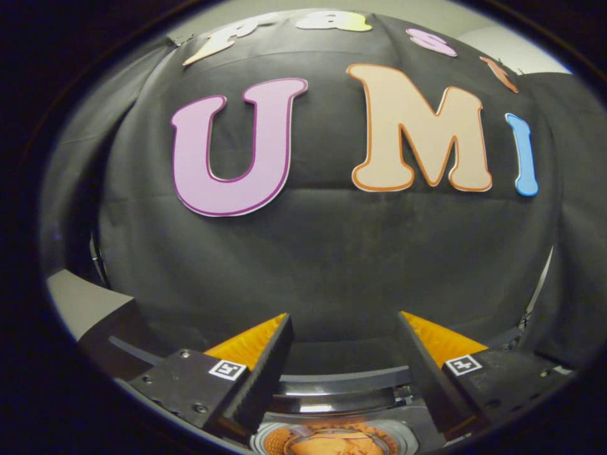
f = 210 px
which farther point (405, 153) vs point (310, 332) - point (310, 332)
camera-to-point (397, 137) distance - 295 mm
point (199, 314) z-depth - 400 mm
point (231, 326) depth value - 397 mm
